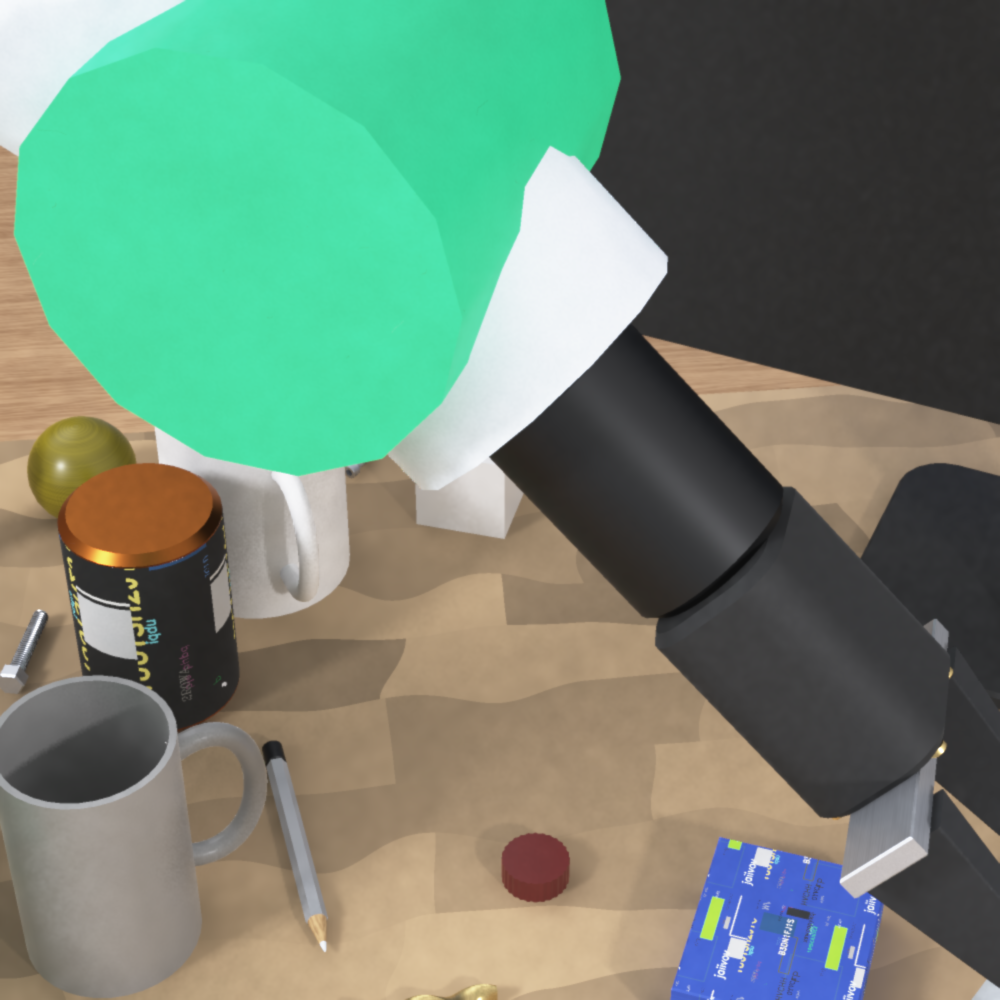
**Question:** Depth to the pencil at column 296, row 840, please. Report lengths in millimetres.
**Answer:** About 937 mm.

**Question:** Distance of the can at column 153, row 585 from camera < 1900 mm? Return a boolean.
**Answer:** True

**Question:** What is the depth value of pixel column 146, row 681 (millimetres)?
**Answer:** About 975 mm.

